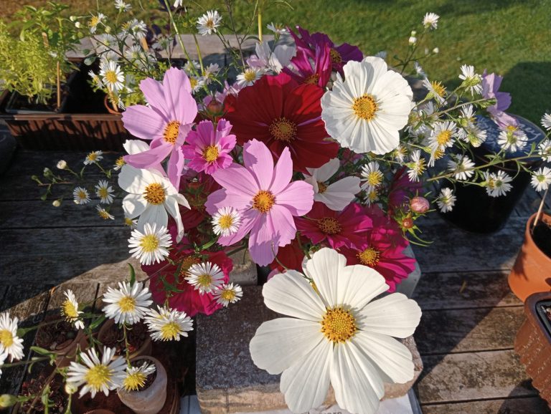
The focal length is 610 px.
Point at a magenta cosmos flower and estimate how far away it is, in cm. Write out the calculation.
Location: (261, 200)
Edges: (252, 140), (271, 261)
Apparent size = sqrt((271 - 252)**2 + (261 - 140)**2) = 122 px
Physical size ~ 8.7 cm
Distance = focal length * physical size / apparent size = 610 * 8.7 / 122 = 43.5 cm
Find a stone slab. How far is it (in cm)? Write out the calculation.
Location: (237, 365)
Edges: (198, 354), (411, 382)
Apparent size = sqrt((411 - 198)**2 + (382 - 354)**2) = 215 px
Physical size ~ 20.0 cm
Distance = focal length * physical size / apparent size = 610 * 20.0 / 215 = 56.7 cm
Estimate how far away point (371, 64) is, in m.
0.441
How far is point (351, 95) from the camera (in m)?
0.438
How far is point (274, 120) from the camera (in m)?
0.439
